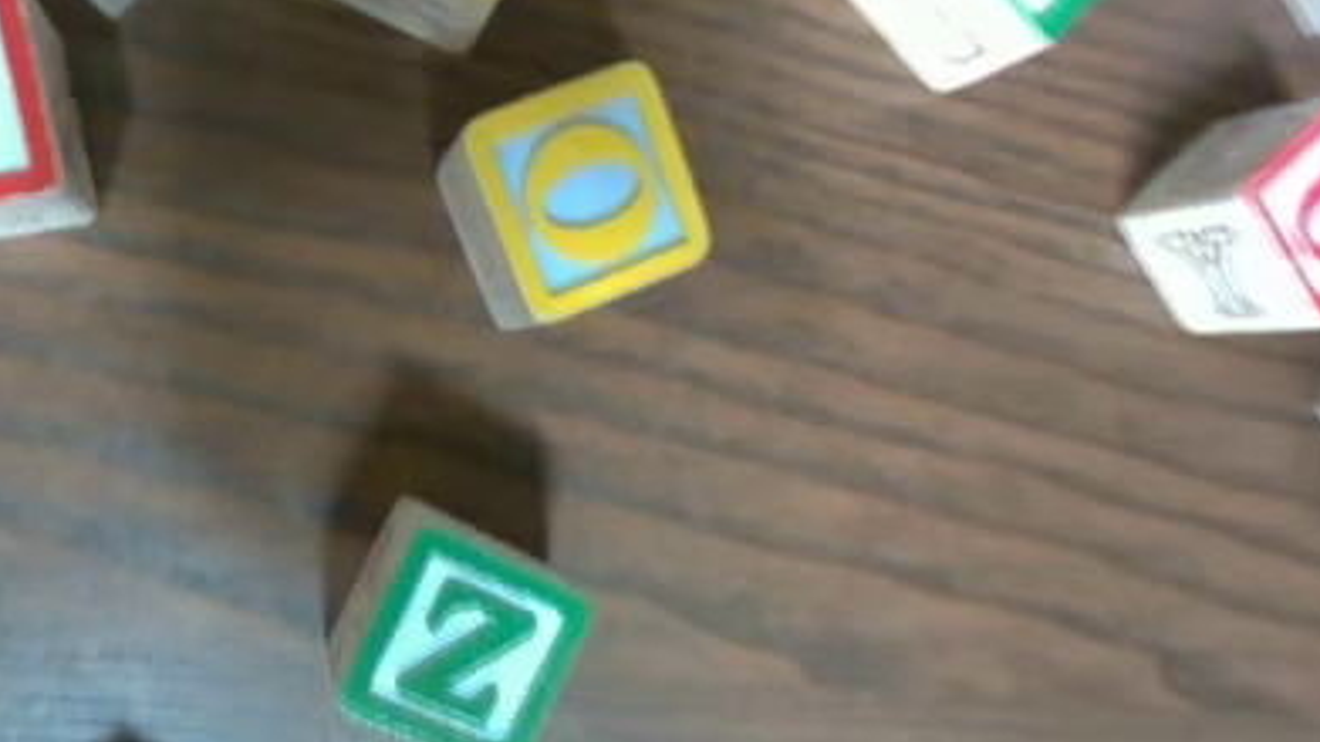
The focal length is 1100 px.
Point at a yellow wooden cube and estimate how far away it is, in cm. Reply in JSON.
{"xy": [572, 200], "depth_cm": 15.6}
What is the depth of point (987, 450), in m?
0.21
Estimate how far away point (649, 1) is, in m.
0.19
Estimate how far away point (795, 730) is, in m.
0.21
